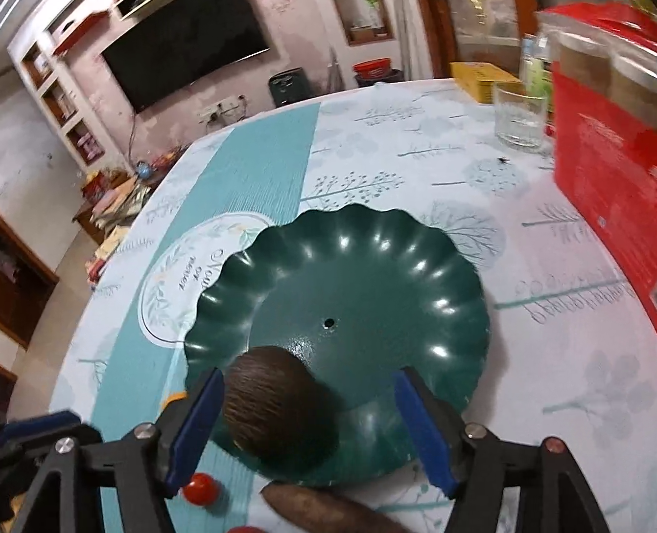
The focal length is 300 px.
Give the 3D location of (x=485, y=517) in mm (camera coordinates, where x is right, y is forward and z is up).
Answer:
(35, 39, -51)

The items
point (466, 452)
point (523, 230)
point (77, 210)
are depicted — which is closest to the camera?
point (466, 452)

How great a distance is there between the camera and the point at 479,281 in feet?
0.645

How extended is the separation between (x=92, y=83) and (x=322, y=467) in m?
2.641

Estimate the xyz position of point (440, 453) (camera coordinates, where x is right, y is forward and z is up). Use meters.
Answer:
(0.032, 0.067, -0.050)

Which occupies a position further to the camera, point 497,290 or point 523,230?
point 523,230

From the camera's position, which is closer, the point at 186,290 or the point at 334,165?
the point at 186,290

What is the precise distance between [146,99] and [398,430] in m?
2.325

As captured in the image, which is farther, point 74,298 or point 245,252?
point 74,298

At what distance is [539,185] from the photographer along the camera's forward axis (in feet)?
0.933

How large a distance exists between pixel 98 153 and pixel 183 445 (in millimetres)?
2714

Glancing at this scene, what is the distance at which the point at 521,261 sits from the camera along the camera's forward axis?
229 millimetres

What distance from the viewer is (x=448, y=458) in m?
0.062

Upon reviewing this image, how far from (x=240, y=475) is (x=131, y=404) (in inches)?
5.92

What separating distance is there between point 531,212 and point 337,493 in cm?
31.2

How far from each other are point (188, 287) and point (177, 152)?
200.5cm

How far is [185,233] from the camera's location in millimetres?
402

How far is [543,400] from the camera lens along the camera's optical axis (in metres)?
0.152

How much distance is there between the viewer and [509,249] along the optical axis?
0.240 meters

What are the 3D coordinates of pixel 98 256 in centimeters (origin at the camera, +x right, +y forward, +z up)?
(-85.0, 87.3, 5.7)

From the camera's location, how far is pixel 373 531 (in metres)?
0.110

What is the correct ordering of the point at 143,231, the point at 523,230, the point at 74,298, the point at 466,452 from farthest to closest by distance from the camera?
1. the point at 74,298
2. the point at 143,231
3. the point at 523,230
4. the point at 466,452

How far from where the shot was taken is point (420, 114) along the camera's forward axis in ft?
1.517
